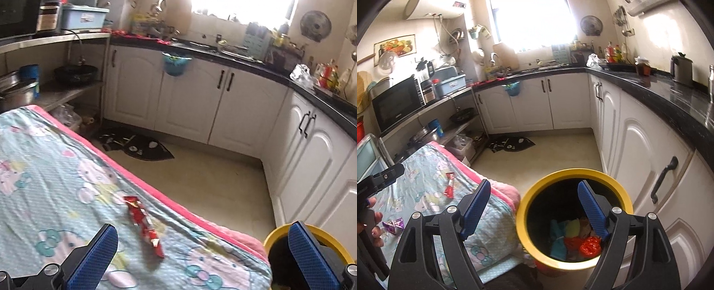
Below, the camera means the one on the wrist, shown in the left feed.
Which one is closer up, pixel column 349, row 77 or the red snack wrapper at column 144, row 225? the red snack wrapper at column 144, row 225
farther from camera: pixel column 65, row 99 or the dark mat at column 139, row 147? the dark mat at column 139, row 147
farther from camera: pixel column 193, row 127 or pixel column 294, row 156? pixel column 193, row 127
